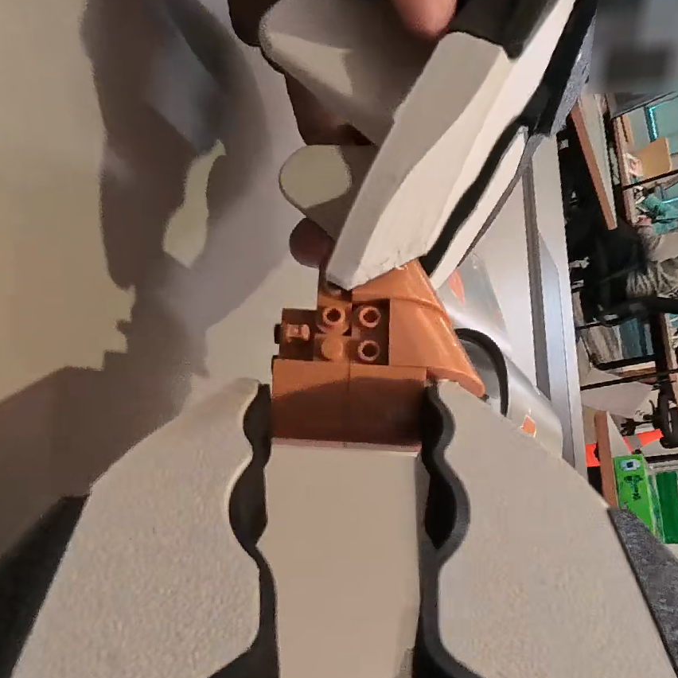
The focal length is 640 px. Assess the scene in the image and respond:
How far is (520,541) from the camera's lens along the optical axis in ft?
0.28

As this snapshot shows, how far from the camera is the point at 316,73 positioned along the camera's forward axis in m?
0.15

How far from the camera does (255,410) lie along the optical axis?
0.392 ft

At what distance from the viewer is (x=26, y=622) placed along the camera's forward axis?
7.1cm

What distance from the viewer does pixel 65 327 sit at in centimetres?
15.2

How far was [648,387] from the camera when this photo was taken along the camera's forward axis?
13.342 feet

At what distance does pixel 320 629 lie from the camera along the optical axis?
0.680 feet
